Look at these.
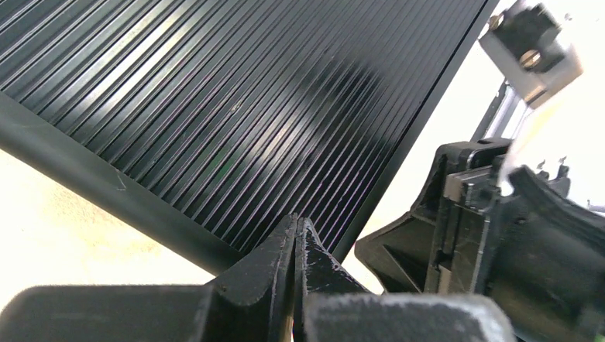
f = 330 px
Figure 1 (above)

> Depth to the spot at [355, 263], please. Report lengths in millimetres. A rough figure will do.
roughly 258 mm
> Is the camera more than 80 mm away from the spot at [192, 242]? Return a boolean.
true
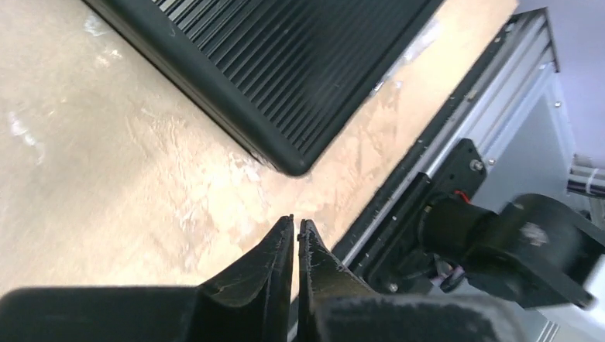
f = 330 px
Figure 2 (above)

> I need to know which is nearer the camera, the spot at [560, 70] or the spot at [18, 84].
the spot at [18, 84]
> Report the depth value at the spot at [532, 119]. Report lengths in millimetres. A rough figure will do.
roughly 445 mm
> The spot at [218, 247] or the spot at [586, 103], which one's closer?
the spot at [218, 247]
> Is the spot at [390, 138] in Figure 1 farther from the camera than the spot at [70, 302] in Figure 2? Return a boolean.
true
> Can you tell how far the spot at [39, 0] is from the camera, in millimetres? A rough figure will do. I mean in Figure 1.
roughly 103 mm
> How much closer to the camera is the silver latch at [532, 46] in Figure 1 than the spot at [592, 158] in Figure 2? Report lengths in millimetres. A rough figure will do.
400 mm
